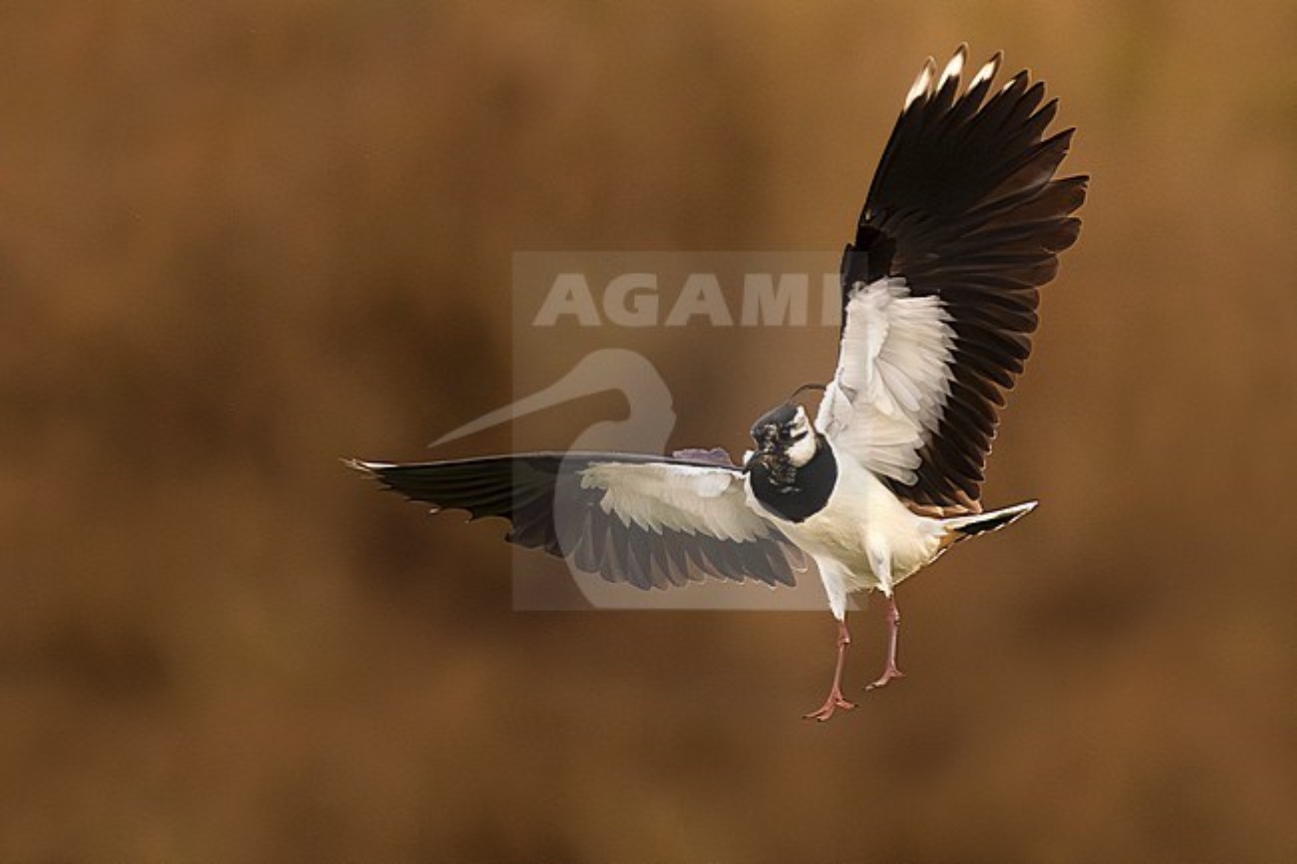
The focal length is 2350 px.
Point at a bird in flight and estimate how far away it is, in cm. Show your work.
Pixel: (876, 400)
Opposite edges: (613, 579), (1086, 178)
Size in pixels = √((1086 − 613)² + (579 − 178)²) = 620 px
True size ≈ 48.0 cm
Depth = focal length × true size / size in pixels = 2350 × 48.0 / 620 = 181.9 cm
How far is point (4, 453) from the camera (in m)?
2.12
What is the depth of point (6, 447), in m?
2.12
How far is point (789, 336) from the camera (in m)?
2.04
